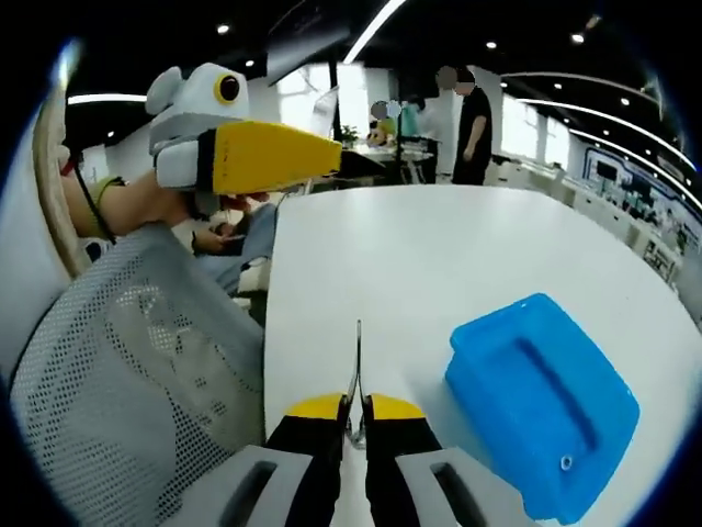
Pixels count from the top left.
Prompt: If you measured straight from the point at (x=465, y=260) to the point at (x=540, y=366) with a ruler, what would you get? Answer in cm. A rough figure will do.
Response: 19 cm.

Prompt: Depth to the point at (x=380, y=413), please. Answer in cm. A rough figure will do.
Response: 8 cm.

Prompt: I need the actual distance from the point at (x=482, y=267) to the point at (x=158, y=343), not the on-screen one. Answer in cm. A rough figure will do.
Response: 38 cm.

Prompt: For my depth test, please say which of the point at (x=158, y=343) and the point at (x=540, y=366) is the farther object.
Response: The point at (x=540, y=366).

Prompt: What depth would a depth sensor at the camera report for the point at (x=482, y=267)? Answer in cm. A rough figure will do.
Response: 30 cm.

Prompt: Say whether the point at (x=465, y=260) is located less than 20 cm from the camera that shot this.
Response: No.

